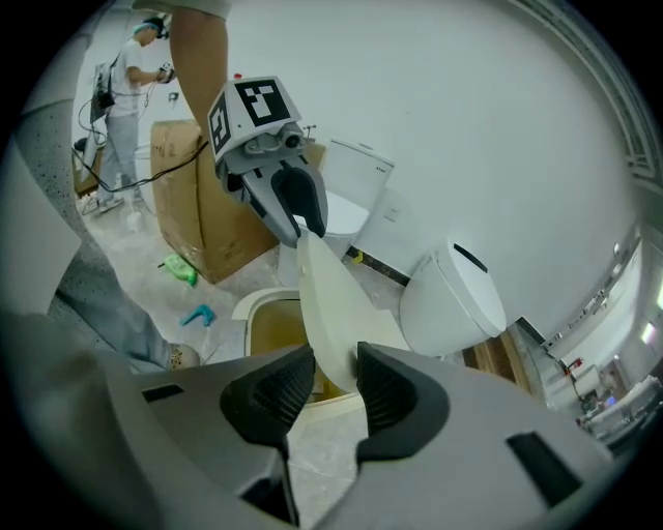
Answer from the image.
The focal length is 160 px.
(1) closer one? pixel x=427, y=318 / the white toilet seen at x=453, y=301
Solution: The white toilet seen at x=453, y=301
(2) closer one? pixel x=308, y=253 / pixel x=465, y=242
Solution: Pixel x=308, y=253
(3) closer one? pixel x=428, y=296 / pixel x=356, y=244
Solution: Pixel x=428, y=296
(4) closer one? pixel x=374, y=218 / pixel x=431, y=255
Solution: Pixel x=431, y=255
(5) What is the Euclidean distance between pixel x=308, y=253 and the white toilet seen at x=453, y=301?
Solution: About 0.695 m
